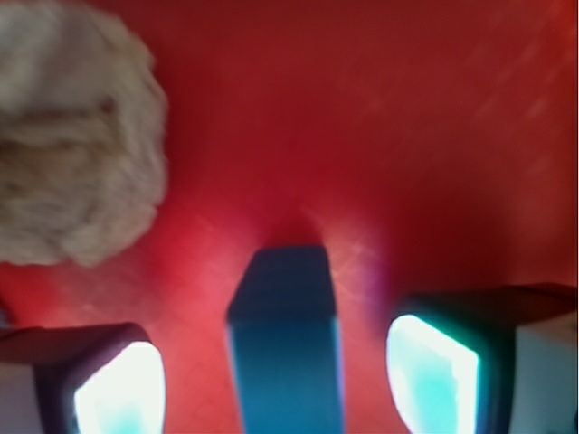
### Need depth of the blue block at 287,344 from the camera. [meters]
0.038 meters from the camera.

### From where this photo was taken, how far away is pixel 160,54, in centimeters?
Roughly 6.0 centimeters from the viewpoint.

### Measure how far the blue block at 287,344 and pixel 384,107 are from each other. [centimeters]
It's about 4.8 centimeters.

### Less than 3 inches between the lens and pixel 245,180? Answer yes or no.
Yes

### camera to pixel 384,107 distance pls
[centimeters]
Pixel 384,107 sits about 5.9 centimeters away.

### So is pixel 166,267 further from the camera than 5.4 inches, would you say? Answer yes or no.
No

